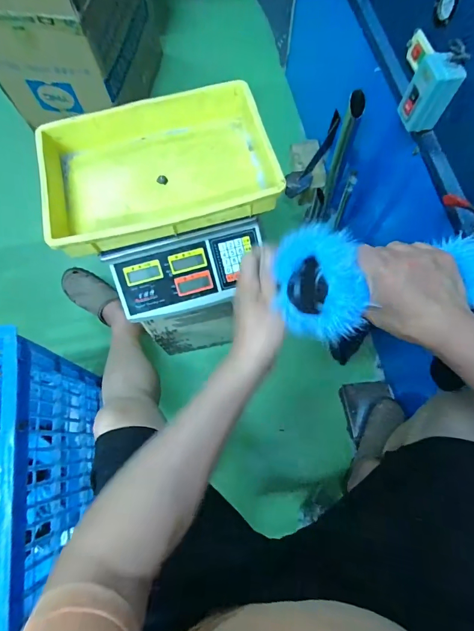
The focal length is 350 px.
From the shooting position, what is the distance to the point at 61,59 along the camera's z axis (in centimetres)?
97.8

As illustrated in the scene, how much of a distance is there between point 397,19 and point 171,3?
127.5 centimetres

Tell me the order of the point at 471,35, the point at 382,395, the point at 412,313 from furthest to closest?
the point at 382,395
the point at 471,35
the point at 412,313

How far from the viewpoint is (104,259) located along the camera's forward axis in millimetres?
557

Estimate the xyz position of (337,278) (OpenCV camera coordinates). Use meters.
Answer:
(0.100, -0.037, 0.346)

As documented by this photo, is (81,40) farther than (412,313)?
Yes

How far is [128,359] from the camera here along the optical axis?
80.6cm

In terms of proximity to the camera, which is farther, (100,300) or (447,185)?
(100,300)

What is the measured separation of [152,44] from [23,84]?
509 millimetres

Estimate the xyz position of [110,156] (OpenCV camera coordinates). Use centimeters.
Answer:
(-22.5, -28.3, 61.6)

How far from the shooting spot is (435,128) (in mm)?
619

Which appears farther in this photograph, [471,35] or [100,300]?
[100,300]

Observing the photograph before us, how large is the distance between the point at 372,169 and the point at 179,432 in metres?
0.935

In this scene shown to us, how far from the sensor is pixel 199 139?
62.9cm

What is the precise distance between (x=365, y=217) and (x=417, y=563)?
0.836 m

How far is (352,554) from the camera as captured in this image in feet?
1.548

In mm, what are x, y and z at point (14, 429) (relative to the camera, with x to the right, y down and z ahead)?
(-352, 180, 547)

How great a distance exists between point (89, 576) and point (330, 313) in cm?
30.7

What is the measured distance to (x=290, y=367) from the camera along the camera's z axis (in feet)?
3.287

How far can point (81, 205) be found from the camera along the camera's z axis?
0.589 metres

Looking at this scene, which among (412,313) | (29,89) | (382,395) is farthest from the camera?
(29,89)

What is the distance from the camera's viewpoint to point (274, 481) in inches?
36.30

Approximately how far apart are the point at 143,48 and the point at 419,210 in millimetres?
1109
